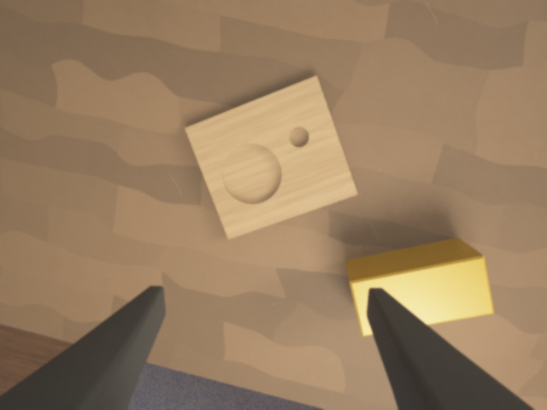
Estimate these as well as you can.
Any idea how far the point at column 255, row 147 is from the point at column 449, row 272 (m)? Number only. 0.174
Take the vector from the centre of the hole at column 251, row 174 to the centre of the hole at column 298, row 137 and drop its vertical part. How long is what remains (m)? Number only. 0.048
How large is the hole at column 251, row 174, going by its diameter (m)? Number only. 0.049
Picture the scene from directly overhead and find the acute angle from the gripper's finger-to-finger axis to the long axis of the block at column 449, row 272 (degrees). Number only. 14
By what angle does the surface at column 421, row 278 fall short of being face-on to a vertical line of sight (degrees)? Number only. 0
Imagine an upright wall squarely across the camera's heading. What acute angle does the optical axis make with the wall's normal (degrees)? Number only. 79
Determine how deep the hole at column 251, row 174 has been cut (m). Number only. 0.004
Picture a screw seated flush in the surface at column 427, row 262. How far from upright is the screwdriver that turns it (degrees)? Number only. 89
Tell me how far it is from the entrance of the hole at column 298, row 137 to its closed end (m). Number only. 0.006
